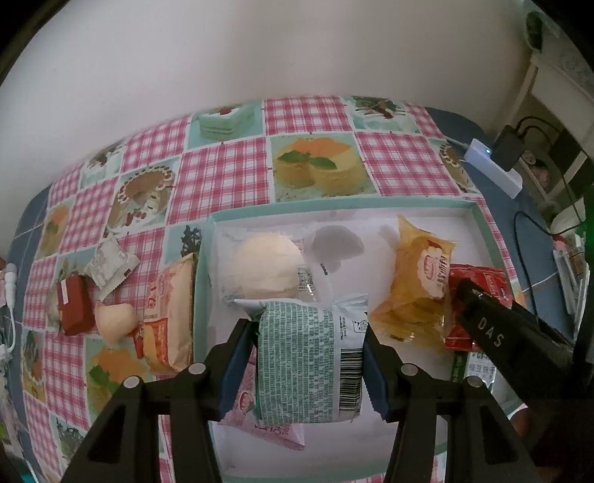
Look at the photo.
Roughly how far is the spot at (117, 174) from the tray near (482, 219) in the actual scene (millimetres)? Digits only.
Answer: 522
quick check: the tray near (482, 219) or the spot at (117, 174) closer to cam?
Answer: tray near (482, 219)
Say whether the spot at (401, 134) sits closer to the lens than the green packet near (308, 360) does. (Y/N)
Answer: N
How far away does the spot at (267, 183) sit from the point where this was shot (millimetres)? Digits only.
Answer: 265
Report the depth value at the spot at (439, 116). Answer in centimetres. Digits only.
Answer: 36.1
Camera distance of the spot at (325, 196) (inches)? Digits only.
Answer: 10.0
